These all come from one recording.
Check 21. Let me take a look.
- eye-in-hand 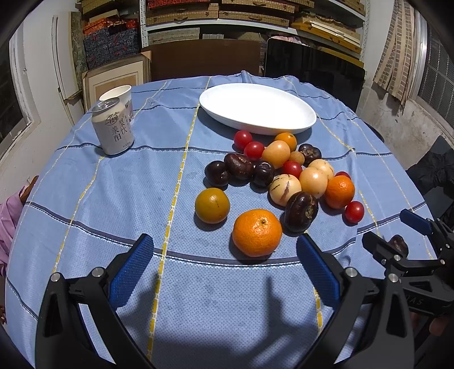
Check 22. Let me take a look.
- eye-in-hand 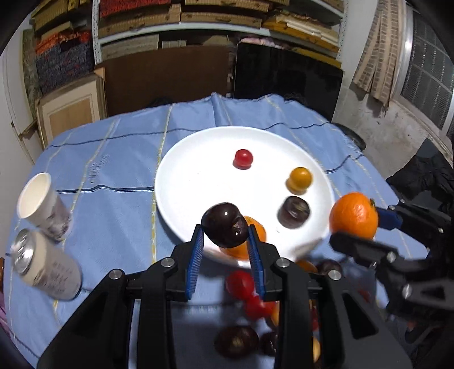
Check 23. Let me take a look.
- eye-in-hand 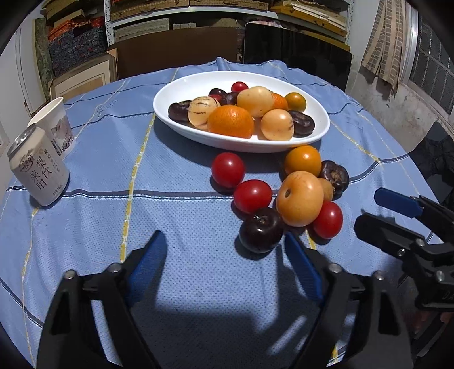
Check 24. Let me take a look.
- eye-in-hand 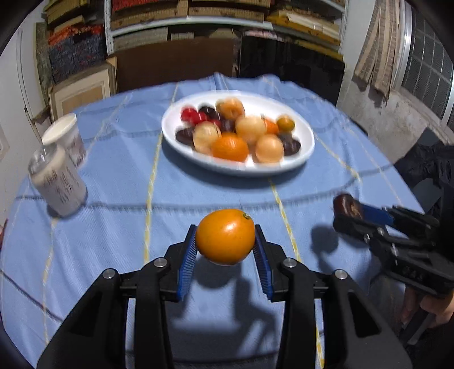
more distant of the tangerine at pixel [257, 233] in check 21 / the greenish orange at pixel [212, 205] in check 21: The greenish orange
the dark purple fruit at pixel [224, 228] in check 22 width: 2.6 cm
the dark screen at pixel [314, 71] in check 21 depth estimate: 101.4 cm
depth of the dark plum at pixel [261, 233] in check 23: 10.7 cm
